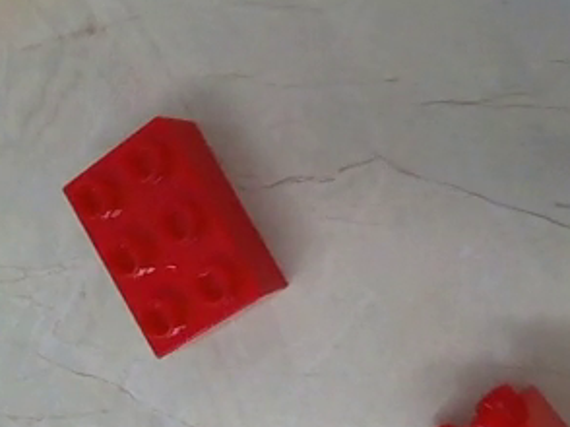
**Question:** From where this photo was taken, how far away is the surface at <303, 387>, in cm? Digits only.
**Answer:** 18.8

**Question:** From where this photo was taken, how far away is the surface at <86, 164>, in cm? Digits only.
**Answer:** 20.5

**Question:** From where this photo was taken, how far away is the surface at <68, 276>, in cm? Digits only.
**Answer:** 20.9

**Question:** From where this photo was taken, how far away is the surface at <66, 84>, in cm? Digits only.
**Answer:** 20.6

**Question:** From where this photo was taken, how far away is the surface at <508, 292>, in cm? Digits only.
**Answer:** 17.1

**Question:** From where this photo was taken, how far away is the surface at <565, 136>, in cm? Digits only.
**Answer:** 16.6

